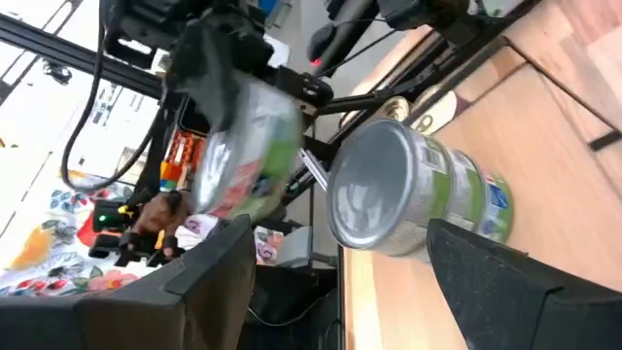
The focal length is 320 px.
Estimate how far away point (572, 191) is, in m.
0.180
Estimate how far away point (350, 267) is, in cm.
57.4
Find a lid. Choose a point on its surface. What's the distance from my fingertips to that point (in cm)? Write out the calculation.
Where the fingertips would meet: at (346, 231), depth ~ 10.9 cm
Lid: at (372, 170), depth ~ 19.2 cm
Ahead = object depth - fingertip depth = 19.2 - 10.9 = 8.3 cm
Right of the fingertips ~ 2.4 cm
Down from the fingertips ~ -2.3 cm
Straight-line distance = sqrt(ahead**2 + right**2 + down**2) = sqrt(8.3**2 + 2.4**2 + (-2.3)**2) = 8.9 cm
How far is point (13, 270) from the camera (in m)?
1.585
